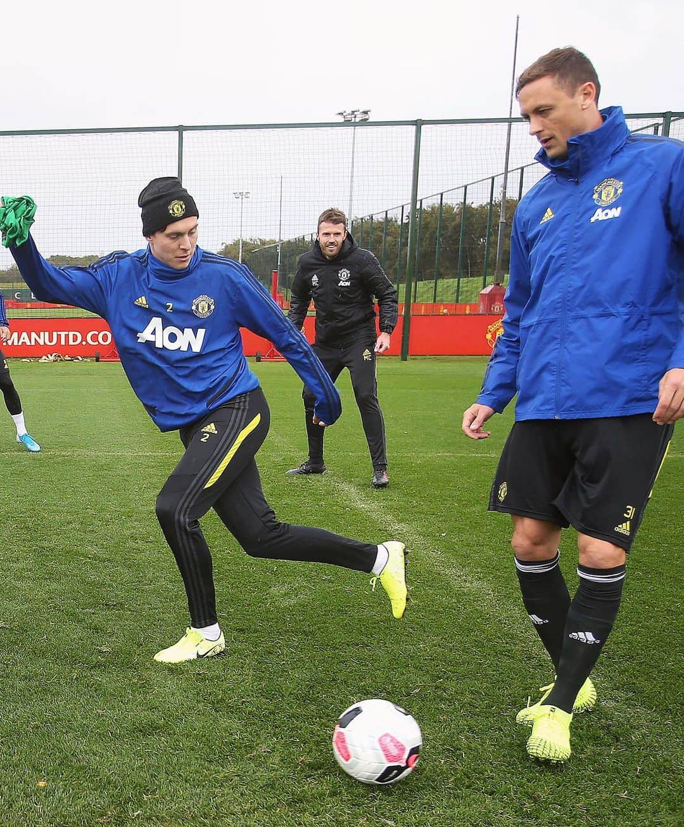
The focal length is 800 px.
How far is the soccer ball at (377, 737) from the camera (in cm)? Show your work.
Edges: (331, 742), (422, 742)
Real size ~ 27.8 cm
Apparent size = 422 - 331 = 91 px
Distance from the camera = focal length * real size / apparent size = 800 * 27.8 / 91 = 244.4 cm
